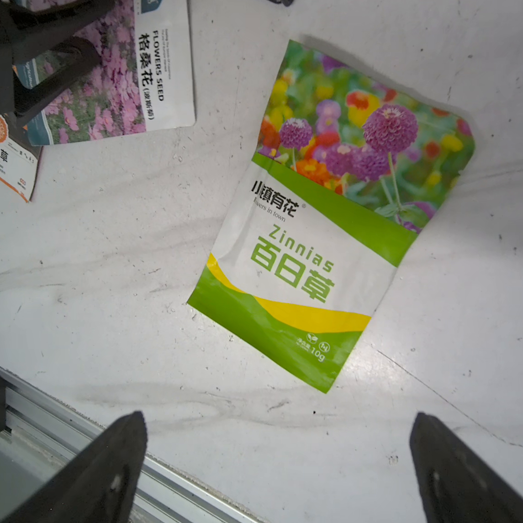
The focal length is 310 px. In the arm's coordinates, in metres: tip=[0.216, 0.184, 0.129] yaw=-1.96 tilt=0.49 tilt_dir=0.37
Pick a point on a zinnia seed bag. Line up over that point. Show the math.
Zinnia seed bag: pixel (360, 157)
Going straight down, the gripper lands at: (341, 321)
Error right in the picture ≈ 0.010 m
Error up in the picture ≈ 0.095 m
Picture right, in the arm's axes = (cos(yaw), sin(yaw)) = (cos(-1.96), sin(-1.96)) = (-0.379, -0.925)
Picture up, in the arm's axes = (-sin(yaw), cos(yaw)) = (0.925, -0.379)
Move = error right * picture right + error up * picture up = 0.010 * (-0.379, -0.925) + 0.095 * (0.925, -0.379) = (0.084, -0.045) m
Goal = tip + move = (0.216, 0.184) + (0.084, -0.045) = (0.300, 0.139) m
Length of the move = sqrt(0.084^2 + (-0.045)^2) = 0.095 m
Lined up before the move (within 0.02 m)? 0.095 >= 0.02, so no
